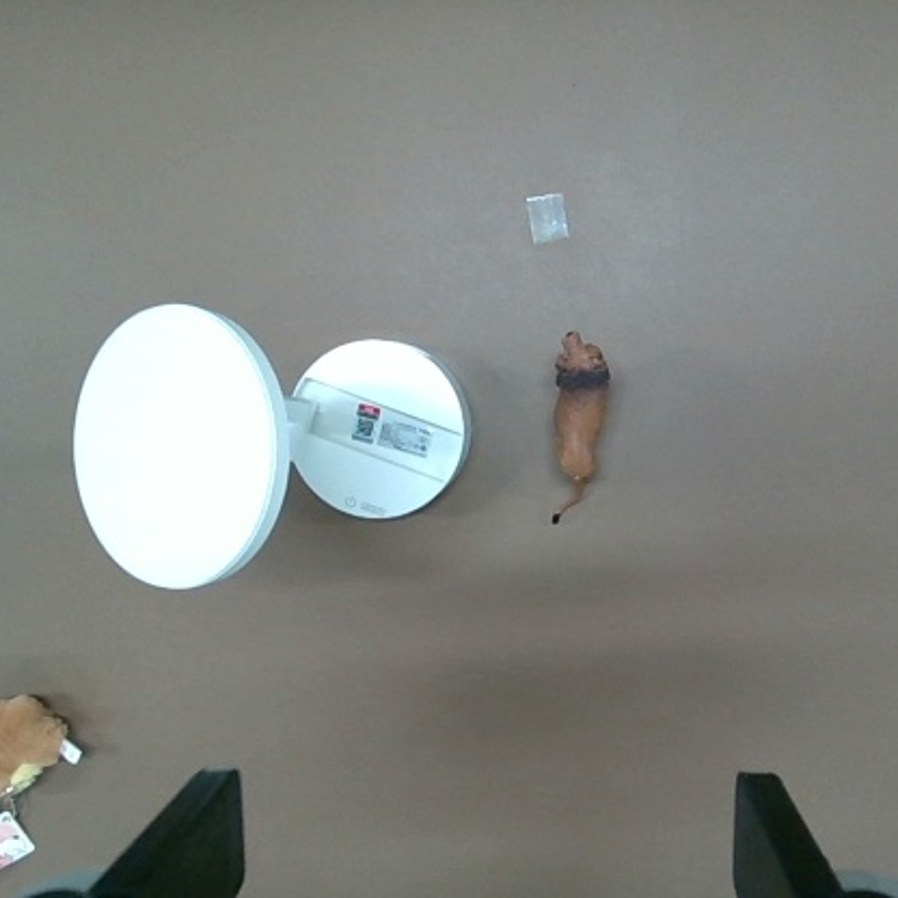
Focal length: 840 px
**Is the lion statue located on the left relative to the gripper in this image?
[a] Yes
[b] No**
[b] No

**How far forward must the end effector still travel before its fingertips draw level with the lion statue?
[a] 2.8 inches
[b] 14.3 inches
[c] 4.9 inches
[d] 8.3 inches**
[b] 14.3 inches

